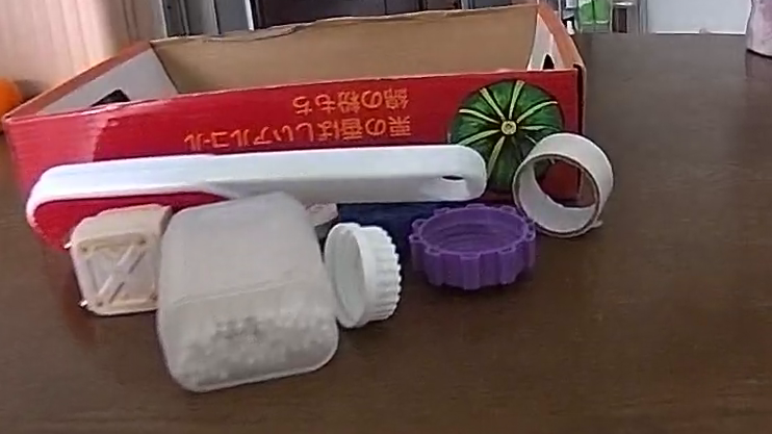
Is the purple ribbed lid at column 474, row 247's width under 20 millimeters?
nope

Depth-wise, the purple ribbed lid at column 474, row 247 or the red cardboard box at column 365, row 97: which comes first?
the purple ribbed lid

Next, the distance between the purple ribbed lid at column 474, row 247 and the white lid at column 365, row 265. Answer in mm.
51 millimeters

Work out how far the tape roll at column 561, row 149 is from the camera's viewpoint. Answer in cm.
34.4 centimeters

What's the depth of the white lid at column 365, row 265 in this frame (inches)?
11.2 inches

